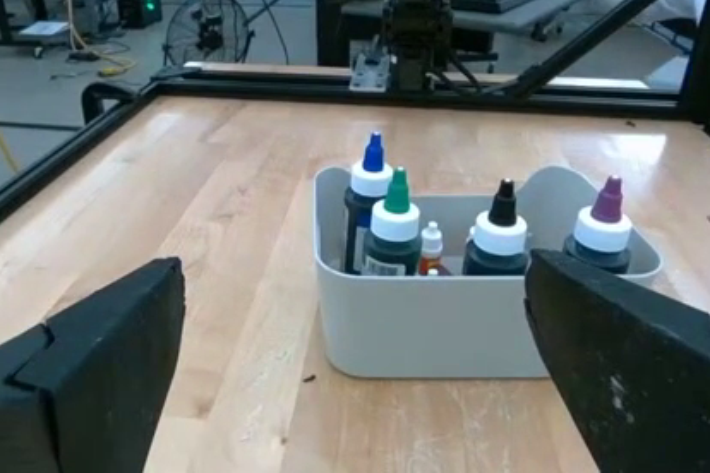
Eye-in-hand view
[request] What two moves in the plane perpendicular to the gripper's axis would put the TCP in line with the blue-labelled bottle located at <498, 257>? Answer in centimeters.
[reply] right: 9.6; down: 9.1
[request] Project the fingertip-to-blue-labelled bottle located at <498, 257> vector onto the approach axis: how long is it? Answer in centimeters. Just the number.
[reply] 16.8
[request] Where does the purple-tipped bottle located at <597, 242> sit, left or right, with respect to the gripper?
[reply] right
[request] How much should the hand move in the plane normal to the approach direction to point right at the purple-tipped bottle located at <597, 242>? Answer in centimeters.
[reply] right: 14.8; down: 8.1
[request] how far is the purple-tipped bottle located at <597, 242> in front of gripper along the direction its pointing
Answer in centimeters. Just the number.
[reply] 16.7
